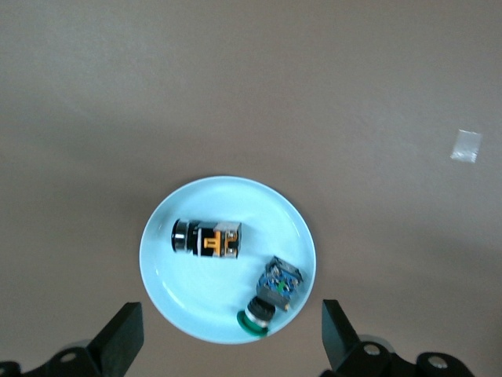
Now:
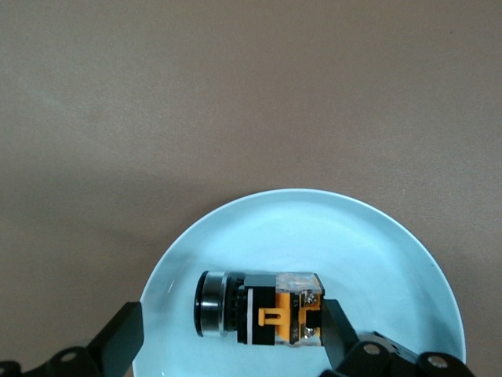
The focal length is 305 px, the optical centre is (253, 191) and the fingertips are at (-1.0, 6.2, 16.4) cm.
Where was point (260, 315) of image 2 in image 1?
[205, 242]
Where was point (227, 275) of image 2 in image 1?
[190, 221]
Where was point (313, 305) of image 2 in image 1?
[232, 238]
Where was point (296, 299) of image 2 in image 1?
[223, 235]
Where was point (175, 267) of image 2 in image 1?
[162, 215]
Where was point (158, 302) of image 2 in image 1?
[152, 235]
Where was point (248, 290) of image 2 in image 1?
[198, 229]
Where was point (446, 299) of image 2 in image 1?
[309, 239]
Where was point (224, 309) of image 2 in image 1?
[187, 238]
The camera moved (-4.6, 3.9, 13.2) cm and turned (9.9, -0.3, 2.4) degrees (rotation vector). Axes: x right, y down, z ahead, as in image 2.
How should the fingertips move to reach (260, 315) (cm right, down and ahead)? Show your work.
In image 1: (205, 242)
Lens distortion: small
With the camera's turn undone = (205, 242) rotated by (-9.9, 0.3, -2.4) degrees = (208, 300)
Shift in x = 208 − 260 = -52 px
Pixels from centre = 208 − 253 = -45 px
Depth = (focal length × move right − pixels from centre × move ahead) ÷ shift = (305 × (-4.6) − (-45) × 13.2) ÷ (-52) = (-1403 − (-594)) ÷ (-52) = -809 ÷ (-52) = 15.6 cm
Right of the camera = (x − centre x) × depth ÷ focal length = (260 − 253) × 15.6 ÷ 305 = 0.4 cm
Down from the camera = (y − centre y) × depth ÷ focal length = (315 − 191) × 15.6 ÷ 305 = 6.3 cm
Offset = (right, down, depth) − fingertips = (0.4, 6.3, 15.6) − (-1.0, 6.2, 16.4) = (1.4, 0.1, -0.8) cm
Would closing now pinch that exact spot? yes
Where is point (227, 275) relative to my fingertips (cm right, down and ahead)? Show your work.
In image 1: (190, 221)
Lens distortion: small
With the camera's turn undone = (190, 221) rotated by (-9.9, 0.3, -2.4) degrees = (192, 278)
Shift in x = 192 − 227 = -35 px
Pixels from centre = 192 − 253 = -61 px
Depth = (focal length × move right − pixels from centre × move ahead) ÷ shift = (305 × (-4.6) − (-61) × 13.2) ÷ (-35) = (-1403 − (-805.2)) ÷ (-35) = -597.8 ÷ (-35) = 17.1 cm
Right of the camera = (x − centre x) × depth ÷ focal length = (227 − 253) × 17.1 ÷ 305 = -1.5 cm
Down from the camera = (y − centre y) × depth ÷ focal length = (275 − 191) × 17.1 ÷ 305 = 4.7 cm
Offset = (right, down, depth) − fingertips = (-1.5, 4.7, 17.1) − (-1.0, 6.2, 16.4) = (-0.5, -1.5, 0.7) cm
Would closing now pinch that exact spot? maybe
